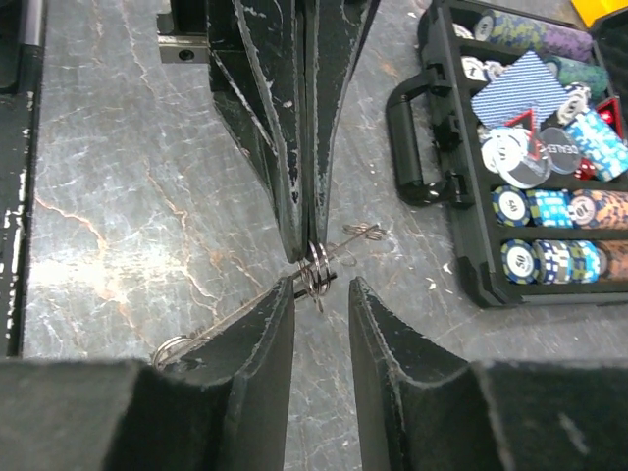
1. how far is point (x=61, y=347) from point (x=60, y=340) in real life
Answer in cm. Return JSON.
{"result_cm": 0.6}
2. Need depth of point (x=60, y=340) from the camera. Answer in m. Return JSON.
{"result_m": 0.306}
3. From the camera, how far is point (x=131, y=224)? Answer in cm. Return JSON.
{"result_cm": 34.5}
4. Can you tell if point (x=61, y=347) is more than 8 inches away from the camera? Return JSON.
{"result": true}
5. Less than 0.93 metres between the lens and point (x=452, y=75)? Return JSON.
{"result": true}
